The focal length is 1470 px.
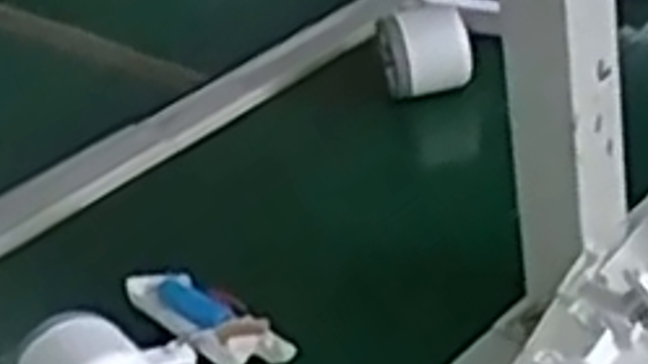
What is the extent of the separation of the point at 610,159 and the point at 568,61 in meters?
0.07

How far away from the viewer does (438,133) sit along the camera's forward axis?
971 mm

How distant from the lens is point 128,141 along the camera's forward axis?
97.7 cm

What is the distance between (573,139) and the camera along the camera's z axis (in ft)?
2.24

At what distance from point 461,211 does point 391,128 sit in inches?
2.88

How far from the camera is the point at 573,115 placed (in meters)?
0.68

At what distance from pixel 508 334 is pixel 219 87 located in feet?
1.12

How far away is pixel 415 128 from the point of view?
979mm

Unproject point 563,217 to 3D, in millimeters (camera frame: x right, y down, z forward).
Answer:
(116, 17, 706)

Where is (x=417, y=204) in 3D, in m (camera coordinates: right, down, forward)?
(0.063, 0.015, 0.990)

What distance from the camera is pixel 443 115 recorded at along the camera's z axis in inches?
38.05

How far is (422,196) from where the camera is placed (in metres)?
0.99

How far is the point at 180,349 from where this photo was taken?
732mm

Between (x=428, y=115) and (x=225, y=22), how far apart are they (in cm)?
39.1

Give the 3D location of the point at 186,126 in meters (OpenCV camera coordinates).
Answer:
(-0.089, -0.036, 0.971)

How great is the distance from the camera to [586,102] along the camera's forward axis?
0.68m
